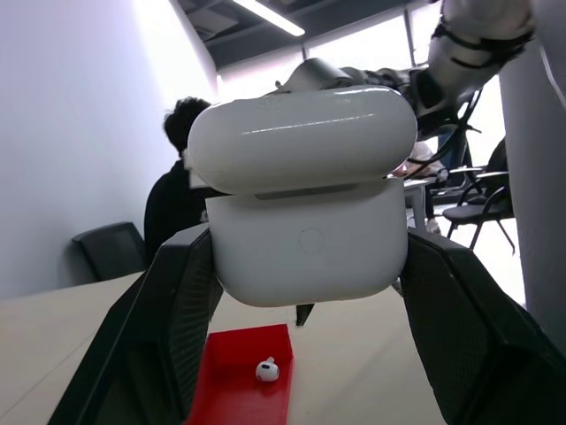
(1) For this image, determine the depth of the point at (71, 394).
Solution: The point at (71, 394) is at a depth of 5.3 cm.
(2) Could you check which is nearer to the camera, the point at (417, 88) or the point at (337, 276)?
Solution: Out of the point at (417, 88) and the point at (337, 276), closest to the camera is the point at (337, 276).
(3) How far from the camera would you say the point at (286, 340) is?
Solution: Seen from the camera, the point at (286, 340) lies at a depth of 32.5 cm.
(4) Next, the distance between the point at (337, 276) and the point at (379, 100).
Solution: The actual distance between the point at (337, 276) and the point at (379, 100) is close to 4.2 cm.
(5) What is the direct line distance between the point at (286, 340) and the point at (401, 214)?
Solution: The point at (286, 340) and the point at (401, 214) are 26.8 cm apart.
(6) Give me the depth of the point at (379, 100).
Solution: Looking through the camera, the point at (379, 100) is about 7.5 cm away.
